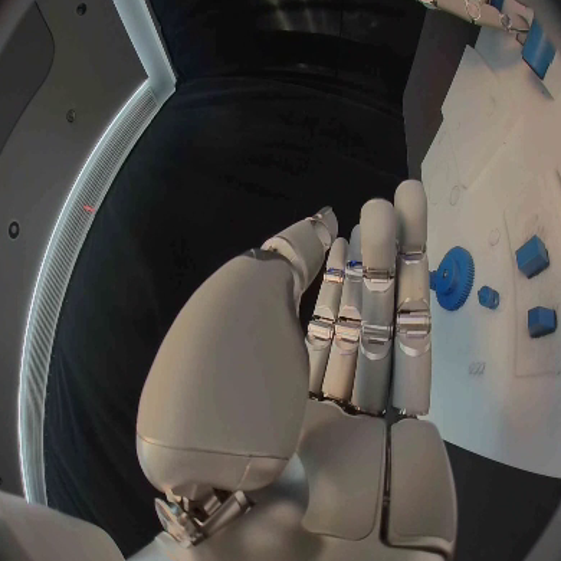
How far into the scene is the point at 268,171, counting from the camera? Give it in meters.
roughly 0.819 m

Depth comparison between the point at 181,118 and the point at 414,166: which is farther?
the point at 181,118

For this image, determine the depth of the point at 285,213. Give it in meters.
roughly 0.762 m

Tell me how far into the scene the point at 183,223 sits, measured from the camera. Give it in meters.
roughly 0.833 m

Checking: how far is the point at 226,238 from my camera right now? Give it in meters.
roughly 0.779 m

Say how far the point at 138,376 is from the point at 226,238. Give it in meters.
roughly 0.634 m

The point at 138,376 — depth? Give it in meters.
roughly 0.696 m

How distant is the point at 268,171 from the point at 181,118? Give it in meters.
roughly 0.824 m

